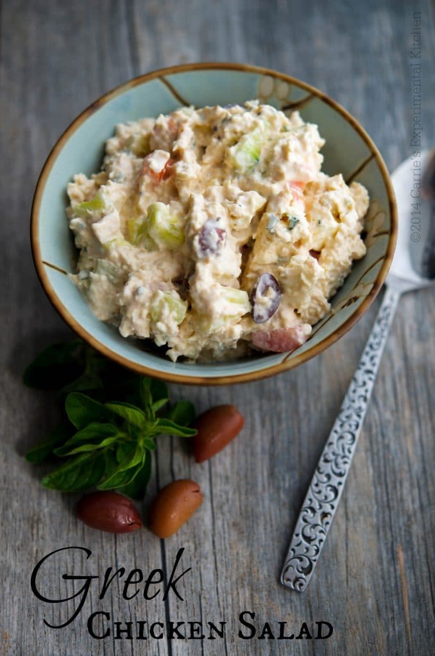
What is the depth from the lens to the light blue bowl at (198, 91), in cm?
47.0
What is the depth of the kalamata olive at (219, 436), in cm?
49.1
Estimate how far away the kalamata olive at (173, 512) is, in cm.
48.1
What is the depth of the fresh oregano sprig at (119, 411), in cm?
48.3
